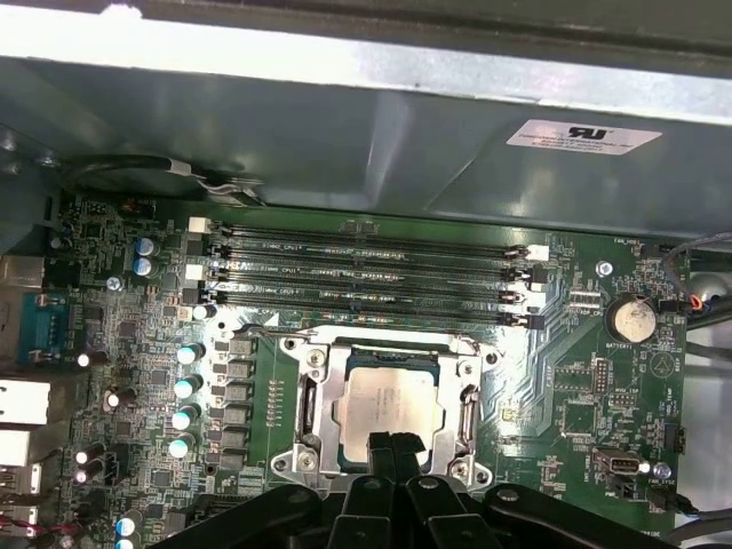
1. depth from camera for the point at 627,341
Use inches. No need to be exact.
8 inches
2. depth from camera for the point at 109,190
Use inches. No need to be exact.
8 inches
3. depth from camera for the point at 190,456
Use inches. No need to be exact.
8 inches
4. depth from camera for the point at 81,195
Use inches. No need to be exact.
8 inches
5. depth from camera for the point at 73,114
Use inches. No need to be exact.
5 inches
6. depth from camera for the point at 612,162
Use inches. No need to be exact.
5 inches
